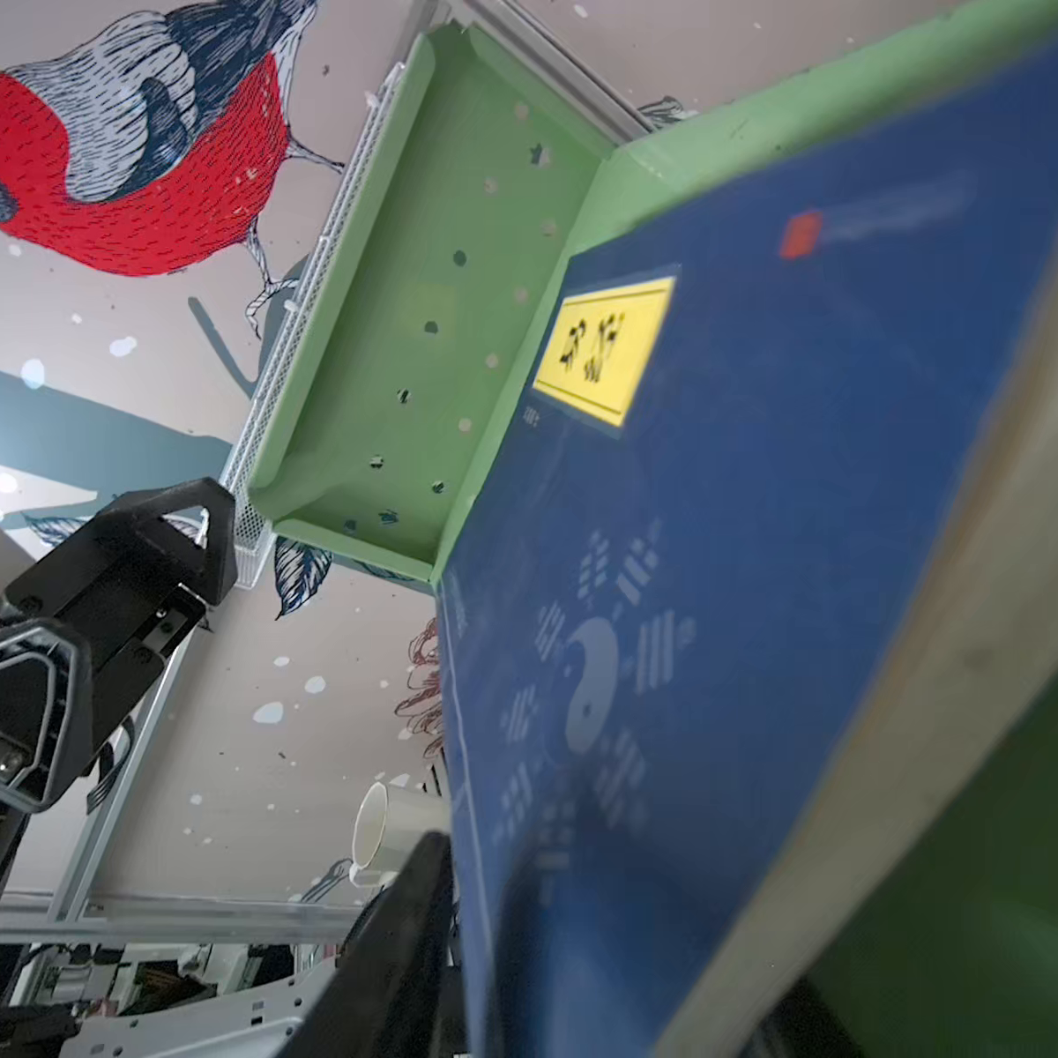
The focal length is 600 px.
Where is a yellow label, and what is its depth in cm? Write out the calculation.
Location: (607, 328)
Edge pixels: (575, 407), (622, 287)
Size in pixels = sqrt((622 - 575)^2 + (407 - 287)^2) = 129 px
Real size: about 3.6 cm
Distance from the camera = focal length * real size / size in pixels = 600 * 3.6 / 129 = 16.7 cm
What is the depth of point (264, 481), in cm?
24.0
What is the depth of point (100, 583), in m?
0.280
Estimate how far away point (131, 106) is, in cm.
50.9
